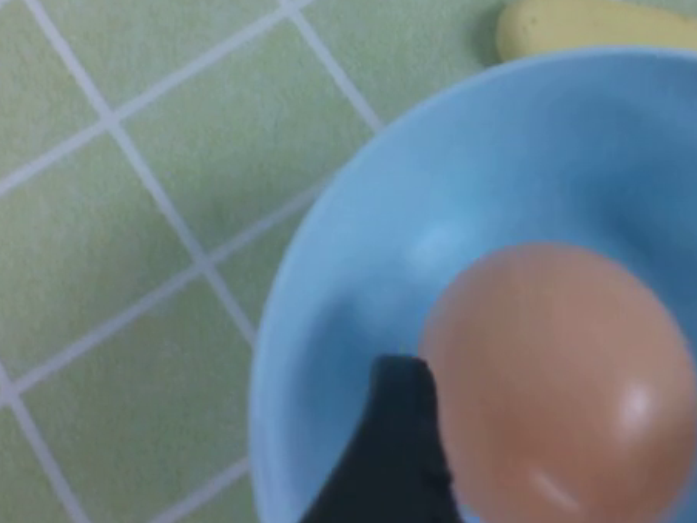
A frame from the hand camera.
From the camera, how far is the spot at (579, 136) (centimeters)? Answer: Approximately 19.6 centimeters.
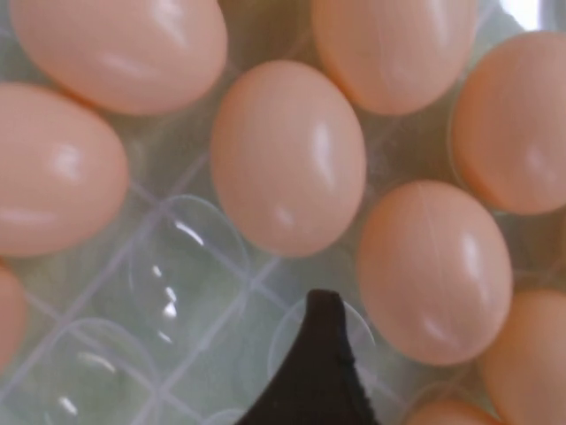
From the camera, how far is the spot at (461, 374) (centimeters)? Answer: Approximately 20.0 centimeters.
